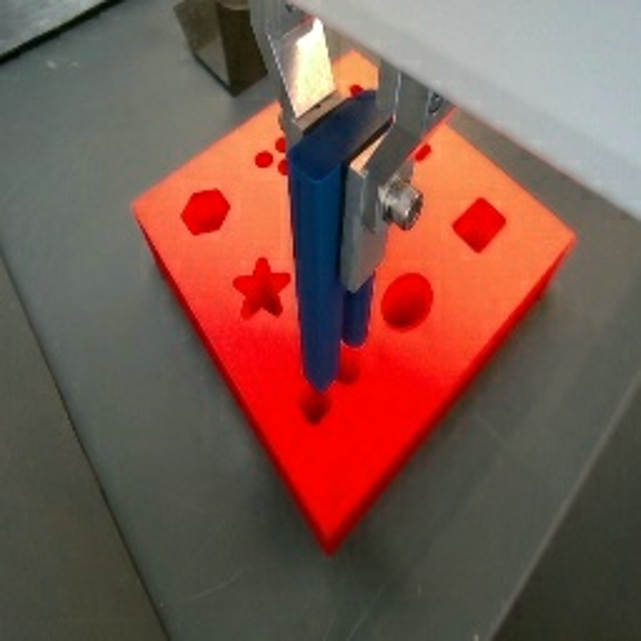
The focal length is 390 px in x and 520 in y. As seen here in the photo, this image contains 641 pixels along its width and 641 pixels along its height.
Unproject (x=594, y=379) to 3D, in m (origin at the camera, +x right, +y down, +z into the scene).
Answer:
(0.201, 0.030, 0.277)

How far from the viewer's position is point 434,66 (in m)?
0.069

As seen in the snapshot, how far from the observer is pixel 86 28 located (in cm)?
48.7

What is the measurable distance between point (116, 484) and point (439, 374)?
0.214 m

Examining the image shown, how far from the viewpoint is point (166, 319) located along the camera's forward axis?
1.013 ft

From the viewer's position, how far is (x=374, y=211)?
0.112 m

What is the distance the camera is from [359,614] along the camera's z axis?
22.4cm

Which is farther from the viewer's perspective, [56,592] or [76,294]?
[76,294]

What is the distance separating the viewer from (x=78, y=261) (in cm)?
33.6

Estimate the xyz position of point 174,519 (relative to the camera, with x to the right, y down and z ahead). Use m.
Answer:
(-0.088, 0.094, 0.248)

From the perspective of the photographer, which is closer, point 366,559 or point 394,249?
point 366,559

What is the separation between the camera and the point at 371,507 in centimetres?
24.7

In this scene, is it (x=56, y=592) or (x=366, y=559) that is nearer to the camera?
(x=56, y=592)

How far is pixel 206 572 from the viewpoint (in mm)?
235

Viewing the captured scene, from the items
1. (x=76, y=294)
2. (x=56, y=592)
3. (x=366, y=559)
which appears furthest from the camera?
(x=76, y=294)

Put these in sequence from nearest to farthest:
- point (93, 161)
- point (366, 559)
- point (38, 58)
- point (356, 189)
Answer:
point (356, 189), point (366, 559), point (93, 161), point (38, 58)

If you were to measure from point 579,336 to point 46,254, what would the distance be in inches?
17.31

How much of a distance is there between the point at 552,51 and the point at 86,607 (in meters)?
0.252

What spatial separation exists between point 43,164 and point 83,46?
15.8 cm

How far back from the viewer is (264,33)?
11.2 centimetres

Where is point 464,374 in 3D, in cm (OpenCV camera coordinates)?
(8.9, 2.3, 23.0)

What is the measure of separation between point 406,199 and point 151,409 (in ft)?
0.766

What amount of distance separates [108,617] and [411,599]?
166 mm
